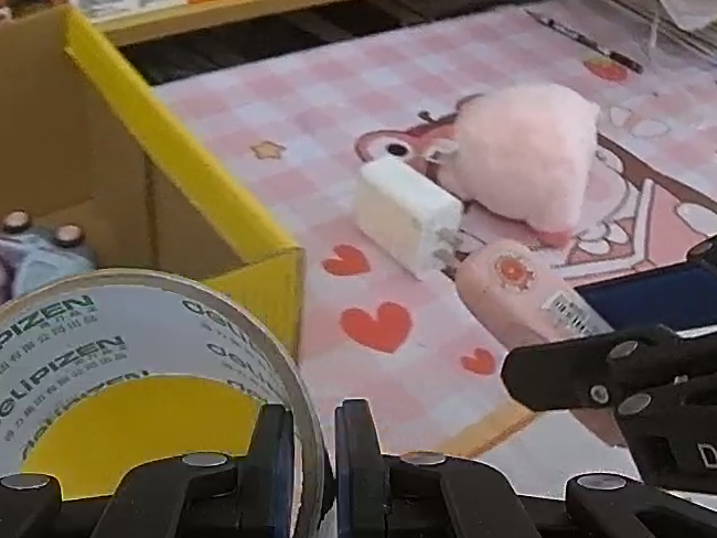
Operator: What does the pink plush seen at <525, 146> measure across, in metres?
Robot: Approximately 0.080 m.
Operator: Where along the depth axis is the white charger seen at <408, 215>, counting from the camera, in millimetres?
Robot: Approximately 408 mm.
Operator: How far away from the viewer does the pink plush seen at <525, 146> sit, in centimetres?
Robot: Approximately 42.2 cm.
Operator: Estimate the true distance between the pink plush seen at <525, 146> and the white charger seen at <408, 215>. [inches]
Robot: Approximately 3.0 in.
